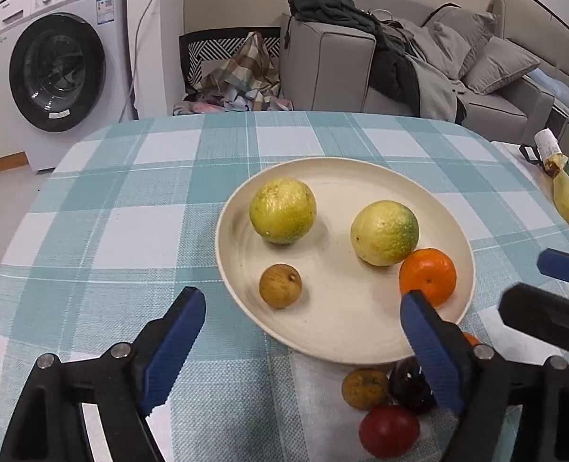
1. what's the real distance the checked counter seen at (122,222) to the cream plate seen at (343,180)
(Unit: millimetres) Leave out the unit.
214
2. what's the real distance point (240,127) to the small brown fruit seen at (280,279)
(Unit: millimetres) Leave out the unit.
261
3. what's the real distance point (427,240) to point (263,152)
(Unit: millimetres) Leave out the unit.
203
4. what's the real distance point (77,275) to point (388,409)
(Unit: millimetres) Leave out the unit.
239
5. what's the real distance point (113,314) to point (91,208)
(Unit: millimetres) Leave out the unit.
129
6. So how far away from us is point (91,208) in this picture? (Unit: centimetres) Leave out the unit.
24.5
